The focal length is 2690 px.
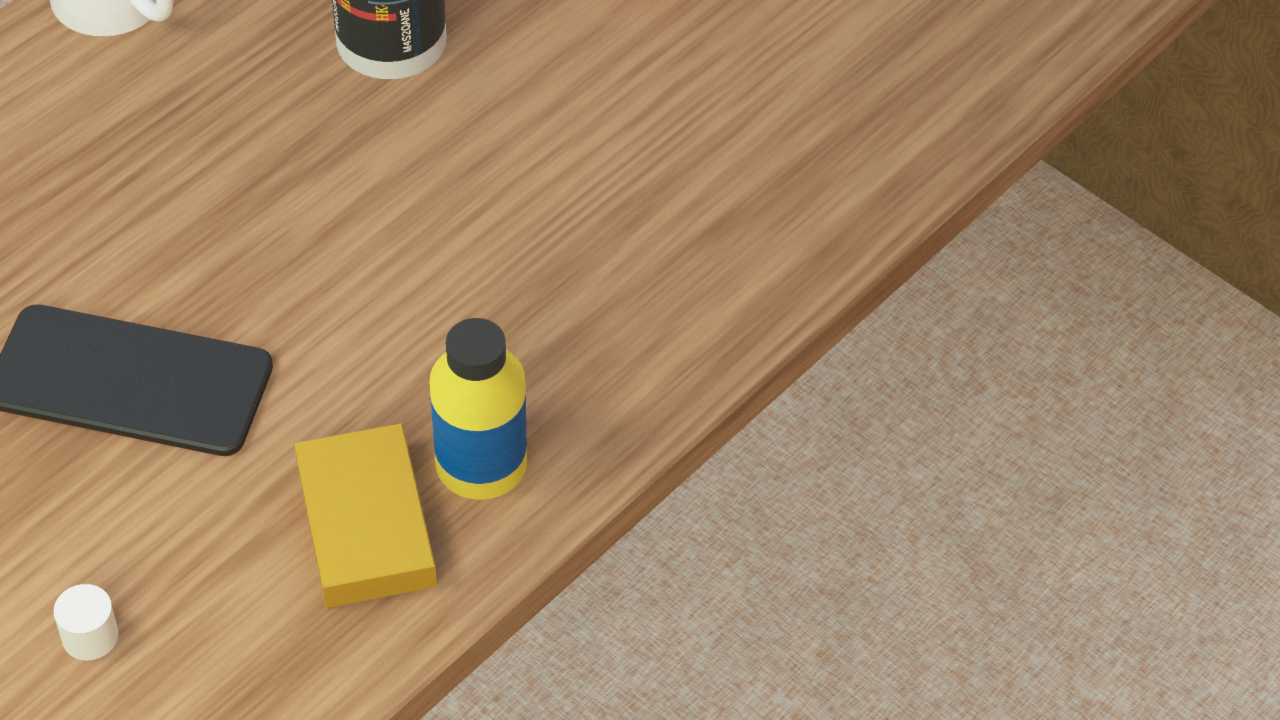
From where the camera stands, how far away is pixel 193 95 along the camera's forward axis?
1582 mm

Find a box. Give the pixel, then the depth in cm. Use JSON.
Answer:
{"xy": [365, 515], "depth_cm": 138.4}

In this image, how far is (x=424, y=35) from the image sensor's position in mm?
1575

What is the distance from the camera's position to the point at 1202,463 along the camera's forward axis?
8.057 feet

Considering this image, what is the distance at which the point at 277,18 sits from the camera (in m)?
1.620

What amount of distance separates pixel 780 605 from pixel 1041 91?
854mm

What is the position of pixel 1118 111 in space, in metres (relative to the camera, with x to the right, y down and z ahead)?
(0.452, -0.235, 2.542)

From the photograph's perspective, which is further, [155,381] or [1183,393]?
[1183,393]

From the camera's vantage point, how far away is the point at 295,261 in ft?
4.953

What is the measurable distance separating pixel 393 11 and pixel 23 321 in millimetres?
276

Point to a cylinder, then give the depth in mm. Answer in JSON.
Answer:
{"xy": [86, 622], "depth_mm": 1337}

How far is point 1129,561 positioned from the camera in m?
2.391

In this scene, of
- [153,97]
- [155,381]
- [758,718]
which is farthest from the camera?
[758,718]

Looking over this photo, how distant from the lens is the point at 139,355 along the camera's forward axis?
1.458 metres

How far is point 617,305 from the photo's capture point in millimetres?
1496

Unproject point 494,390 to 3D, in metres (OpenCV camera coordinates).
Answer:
(-0.073, 0.015, 1.354)

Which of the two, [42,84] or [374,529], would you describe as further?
[42,84]

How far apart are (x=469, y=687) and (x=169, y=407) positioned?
906 mm

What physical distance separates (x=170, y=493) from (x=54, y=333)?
0.122 meters
